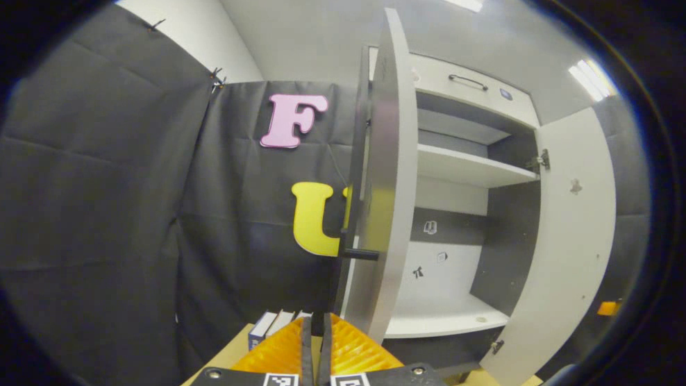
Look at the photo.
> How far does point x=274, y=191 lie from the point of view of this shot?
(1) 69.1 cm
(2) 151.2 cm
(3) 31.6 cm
1
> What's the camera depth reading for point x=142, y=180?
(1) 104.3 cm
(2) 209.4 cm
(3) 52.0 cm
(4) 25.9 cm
3
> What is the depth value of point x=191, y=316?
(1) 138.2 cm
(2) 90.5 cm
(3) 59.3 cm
3
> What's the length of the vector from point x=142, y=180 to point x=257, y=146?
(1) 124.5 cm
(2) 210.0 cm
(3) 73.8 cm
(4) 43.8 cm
4
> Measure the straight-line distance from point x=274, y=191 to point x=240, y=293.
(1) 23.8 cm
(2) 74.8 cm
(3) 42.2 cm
3
